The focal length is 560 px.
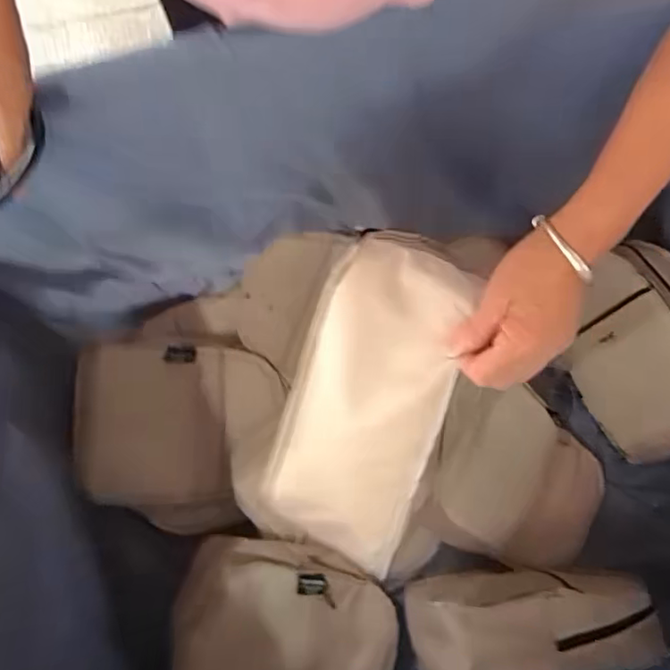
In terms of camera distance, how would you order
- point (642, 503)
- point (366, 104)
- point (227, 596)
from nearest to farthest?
point (366, 104) < point (227, 596) < point (642, 503)

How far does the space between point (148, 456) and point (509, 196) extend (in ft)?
2.415

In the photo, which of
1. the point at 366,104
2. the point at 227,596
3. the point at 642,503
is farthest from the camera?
the point at 642,503

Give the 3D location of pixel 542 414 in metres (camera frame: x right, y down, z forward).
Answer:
(0.376, 0.143, 1.014)

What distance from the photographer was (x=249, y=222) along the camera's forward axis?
836mm

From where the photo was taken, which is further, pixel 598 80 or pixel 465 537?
pixel 465 537

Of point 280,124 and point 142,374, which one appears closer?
point 280,124

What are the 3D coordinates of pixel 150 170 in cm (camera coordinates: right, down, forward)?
(-21.5, -19.2, 65.1)

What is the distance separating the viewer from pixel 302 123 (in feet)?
2.187

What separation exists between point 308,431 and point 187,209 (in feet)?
1.297

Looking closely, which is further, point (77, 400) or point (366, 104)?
point (77, 400)

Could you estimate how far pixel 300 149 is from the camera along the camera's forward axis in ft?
2.220

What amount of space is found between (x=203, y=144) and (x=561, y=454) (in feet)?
2.800

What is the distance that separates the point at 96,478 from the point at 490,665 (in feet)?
2.183

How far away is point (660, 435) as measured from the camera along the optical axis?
3.194 ft

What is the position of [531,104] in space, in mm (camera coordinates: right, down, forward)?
(281, -329, 801)

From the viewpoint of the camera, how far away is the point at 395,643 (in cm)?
98.6

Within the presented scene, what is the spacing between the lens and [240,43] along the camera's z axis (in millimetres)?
626

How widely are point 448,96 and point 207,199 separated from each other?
0.396 metres

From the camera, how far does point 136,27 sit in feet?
4.441

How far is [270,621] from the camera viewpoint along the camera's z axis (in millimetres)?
931

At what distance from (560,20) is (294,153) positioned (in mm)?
389

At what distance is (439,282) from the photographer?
448 mm
